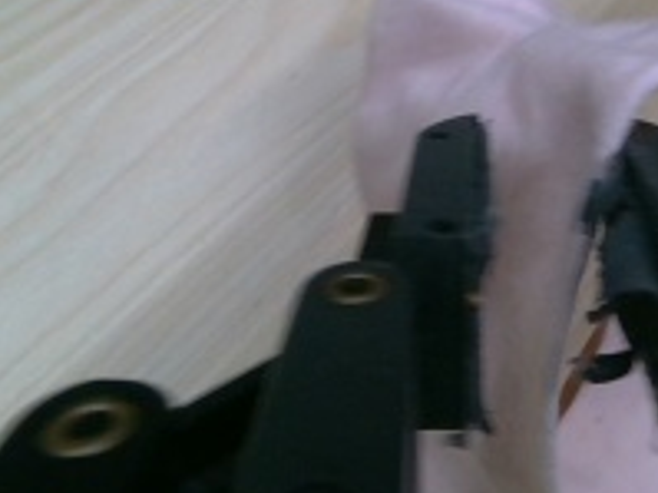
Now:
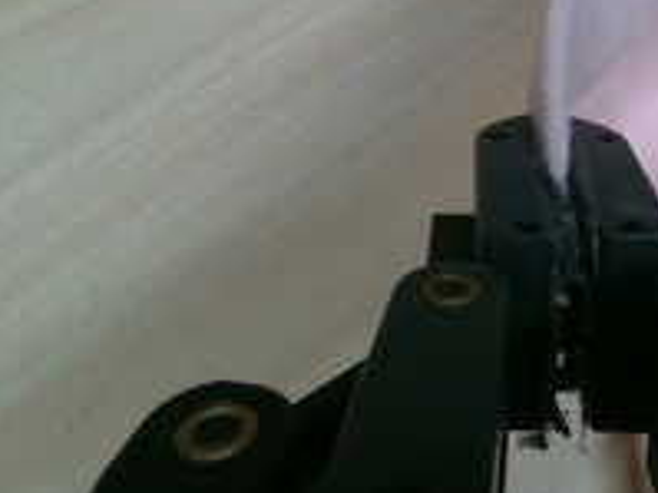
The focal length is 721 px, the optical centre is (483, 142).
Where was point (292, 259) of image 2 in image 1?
out of view
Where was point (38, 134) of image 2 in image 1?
out of view
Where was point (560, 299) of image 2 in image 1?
on the gripper
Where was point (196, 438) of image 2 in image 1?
on the gripper
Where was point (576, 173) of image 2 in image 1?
on the gripper
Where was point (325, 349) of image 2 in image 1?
out of view
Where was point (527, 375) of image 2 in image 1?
on the gripper
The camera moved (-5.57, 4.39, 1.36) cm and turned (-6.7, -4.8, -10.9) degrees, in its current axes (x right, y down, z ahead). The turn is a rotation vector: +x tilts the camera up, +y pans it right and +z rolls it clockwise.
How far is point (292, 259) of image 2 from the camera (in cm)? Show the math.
In image 1: out of view, so can't triangulate
Depth by eye ≈ 14.3 cm
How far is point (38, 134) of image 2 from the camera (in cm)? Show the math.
In image 1: out of view, so can't triangulate
Depth by eye ≈ 13.8 cm
